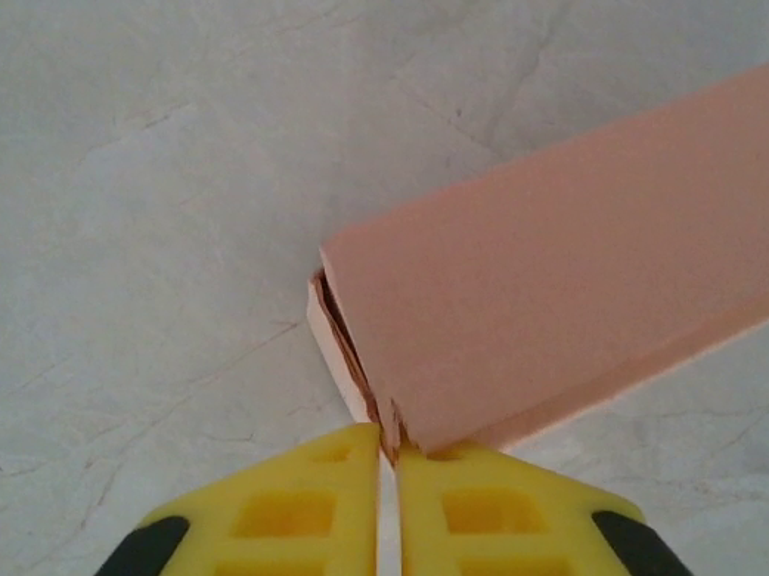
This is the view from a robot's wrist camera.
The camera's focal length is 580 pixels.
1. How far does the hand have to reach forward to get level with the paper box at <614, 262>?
Something like 0.022 meters.
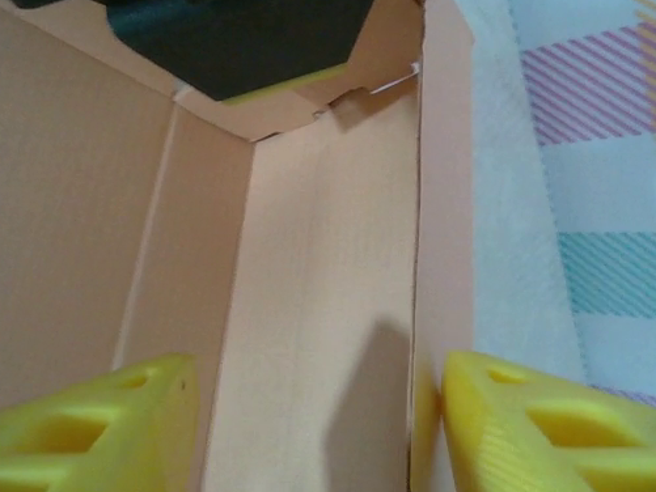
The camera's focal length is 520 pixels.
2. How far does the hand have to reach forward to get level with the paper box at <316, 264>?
Something like 0.079 meters.
